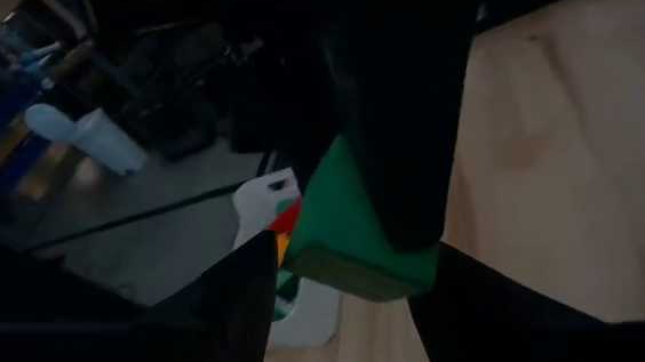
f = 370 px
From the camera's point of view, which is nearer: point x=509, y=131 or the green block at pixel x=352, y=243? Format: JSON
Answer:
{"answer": "green block at pixel x=352, y=243"}
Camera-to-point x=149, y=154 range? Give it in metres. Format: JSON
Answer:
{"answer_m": 3.60}
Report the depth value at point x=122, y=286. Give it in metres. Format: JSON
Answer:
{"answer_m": 2.38}
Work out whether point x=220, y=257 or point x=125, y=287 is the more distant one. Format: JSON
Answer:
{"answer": "point x=125, y=287"}
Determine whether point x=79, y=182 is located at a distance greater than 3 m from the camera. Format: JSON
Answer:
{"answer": true}
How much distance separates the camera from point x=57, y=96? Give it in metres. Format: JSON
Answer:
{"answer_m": 3.30}
